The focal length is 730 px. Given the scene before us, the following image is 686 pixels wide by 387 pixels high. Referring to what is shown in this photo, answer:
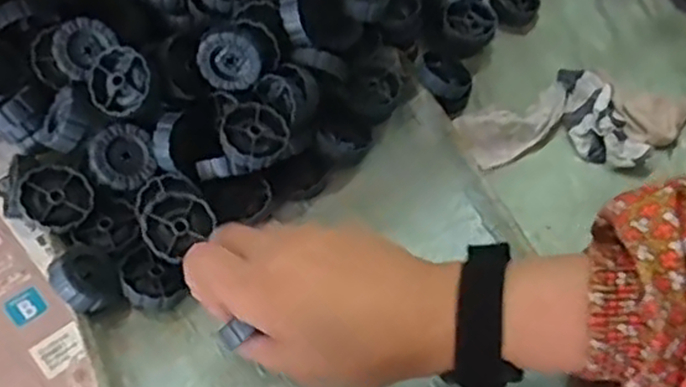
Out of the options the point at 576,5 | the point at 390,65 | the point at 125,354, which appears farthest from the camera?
the point at 576,5

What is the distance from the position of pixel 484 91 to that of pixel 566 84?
5.8cm

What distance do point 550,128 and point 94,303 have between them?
31.2 cm

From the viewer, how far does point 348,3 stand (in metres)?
0.502

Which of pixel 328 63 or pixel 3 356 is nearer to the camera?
pixel 3 356

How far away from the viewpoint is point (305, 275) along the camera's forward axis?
0.342 m

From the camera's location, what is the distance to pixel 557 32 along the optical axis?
559 millimetres

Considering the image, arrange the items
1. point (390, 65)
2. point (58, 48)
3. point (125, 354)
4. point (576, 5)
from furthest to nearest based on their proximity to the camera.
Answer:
1. point (576, 5)
2. point (390, 65)
3. point (58, 48)
4. point (125, 354)

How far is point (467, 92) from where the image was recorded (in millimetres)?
514

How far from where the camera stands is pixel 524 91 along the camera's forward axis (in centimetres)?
52.7

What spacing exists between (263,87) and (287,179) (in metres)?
0.060

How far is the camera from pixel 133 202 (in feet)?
1.512

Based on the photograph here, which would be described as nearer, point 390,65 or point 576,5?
point 390,65

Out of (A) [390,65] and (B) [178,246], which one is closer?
(B) [178,246]

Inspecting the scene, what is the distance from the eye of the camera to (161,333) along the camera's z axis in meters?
0.424

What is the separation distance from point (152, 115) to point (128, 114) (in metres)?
0.021

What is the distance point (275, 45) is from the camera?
1.533ft

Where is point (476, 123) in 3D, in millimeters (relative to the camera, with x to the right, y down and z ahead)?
(91, -47, 495)

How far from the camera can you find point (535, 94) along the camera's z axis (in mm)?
525

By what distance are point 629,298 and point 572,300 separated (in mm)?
24

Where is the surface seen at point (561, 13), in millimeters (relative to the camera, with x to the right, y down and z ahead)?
(170, -138, 567)

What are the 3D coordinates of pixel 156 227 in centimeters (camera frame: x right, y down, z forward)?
(-10.5, 2.0, 42.4)

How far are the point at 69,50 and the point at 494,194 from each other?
27.3 centimetres
